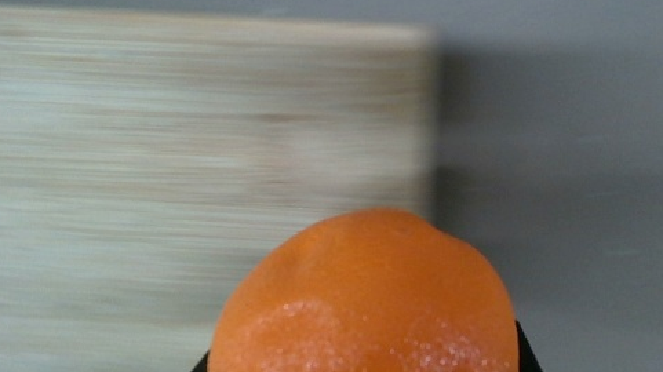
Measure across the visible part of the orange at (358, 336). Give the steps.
Actual size: about 6.7 cm
Opposite edges: (214, 336), (516, 336)
Size in pixels = 516 - 214 = 302 px
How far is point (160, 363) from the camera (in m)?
0.229
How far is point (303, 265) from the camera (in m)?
0.124
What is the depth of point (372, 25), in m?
0.202
